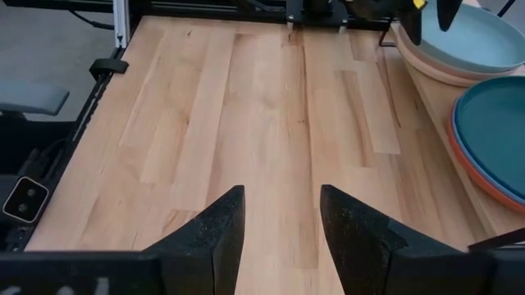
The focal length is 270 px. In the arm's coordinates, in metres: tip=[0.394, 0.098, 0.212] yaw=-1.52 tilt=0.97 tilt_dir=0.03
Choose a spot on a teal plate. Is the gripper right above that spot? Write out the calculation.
Teal plate: pixel (490, 105)
Going straight down, the gripper lands at: (266, 281)
Gap right in the picture ~ 0.298 m
Gap up in the picture ~ 0.202 m
Picture right, in the arm's axes = (cos(yaw), sin(yaw)) = (cos(-1.52), sin(-1.52)) = (0.051, -0.999)
Picture up, in the arm's axes = (-sin(yaw), cos(yaw)) = (0.999, 0.051)
Move = gap right * picture right + gap up * picture up = 0.298 * (0.051, -0.999) + 0.202 * (0.999, 0.051) = (0.217, -0.287) m
Goal = tip + move = (0.394, 0.098) + (0.217, -0.287) = (0.611, -0.189) m
Length of the move = sqrt(0.217**2 + (-0.287)**2) = 0.360 m
Lined up (within 0.02 m)? 0.360 >= 0.02, so no
